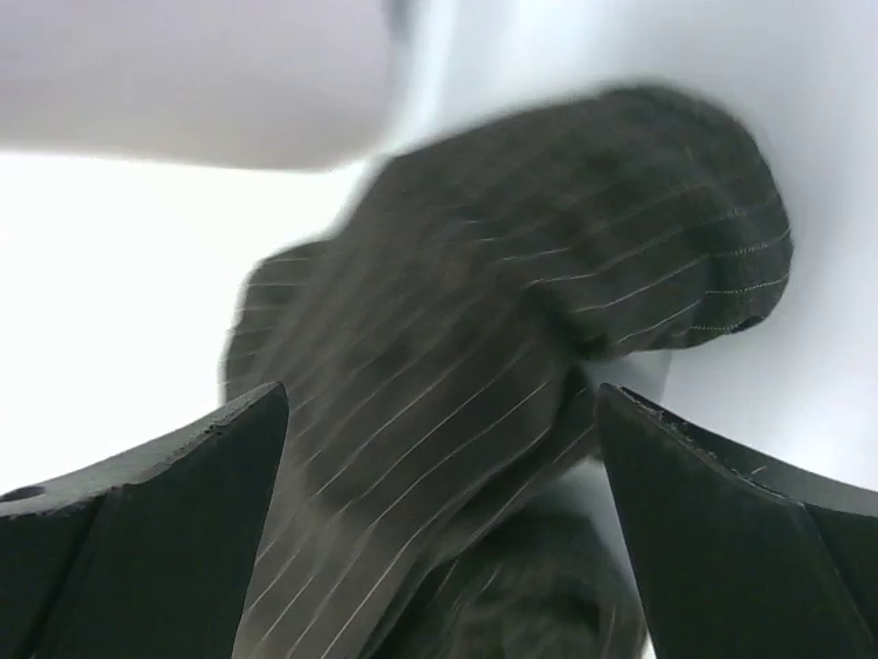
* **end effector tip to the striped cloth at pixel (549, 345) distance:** 4.7 centimeters
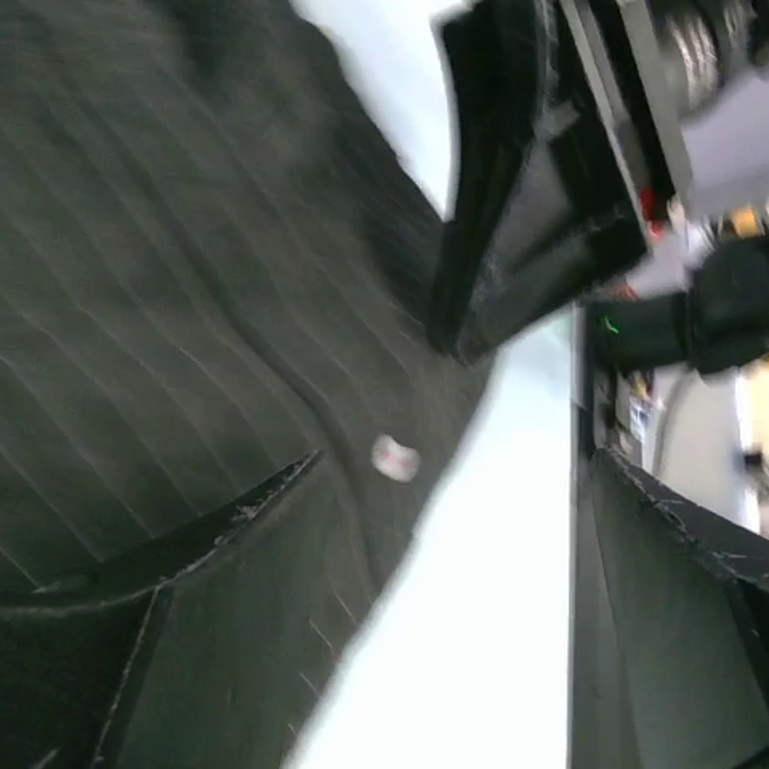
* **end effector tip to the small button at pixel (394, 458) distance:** 10.1 centimeters
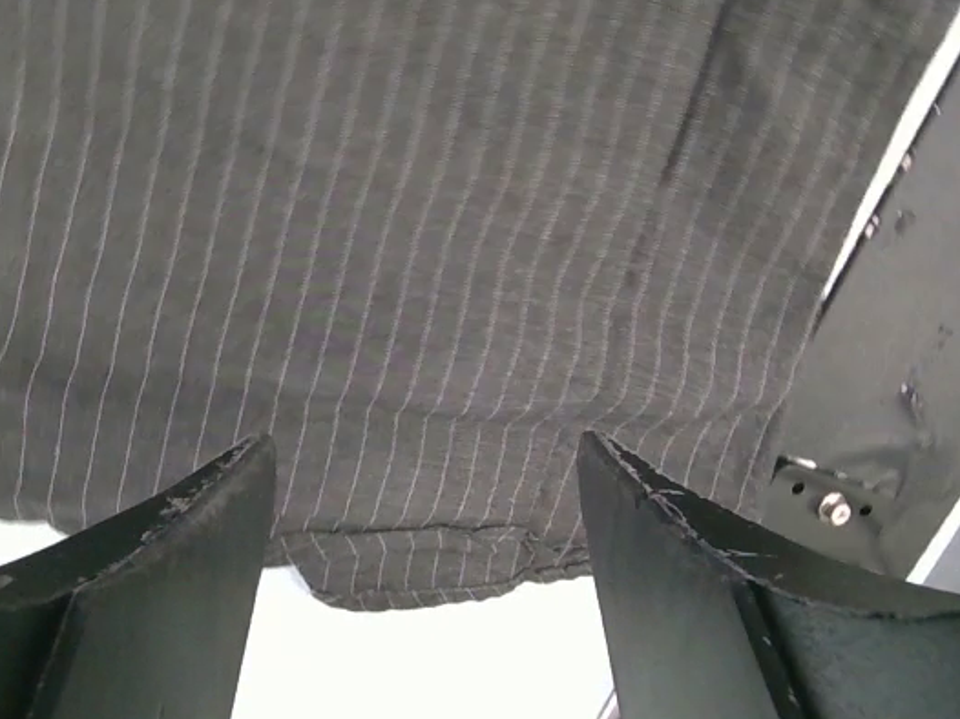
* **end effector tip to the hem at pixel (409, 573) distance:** 17.3 centimeters
